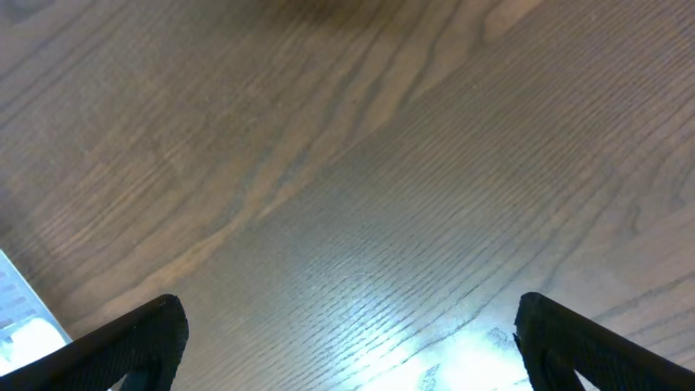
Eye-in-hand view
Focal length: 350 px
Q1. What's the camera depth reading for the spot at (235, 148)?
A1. About 28.0 cm.

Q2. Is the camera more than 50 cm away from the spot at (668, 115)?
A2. no

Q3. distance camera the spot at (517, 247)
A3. 26.8 cm.

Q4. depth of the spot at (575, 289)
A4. Depth: 26.8 cm.

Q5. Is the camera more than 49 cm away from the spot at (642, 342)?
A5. no

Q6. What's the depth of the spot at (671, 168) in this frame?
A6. That's 25.1 cm.

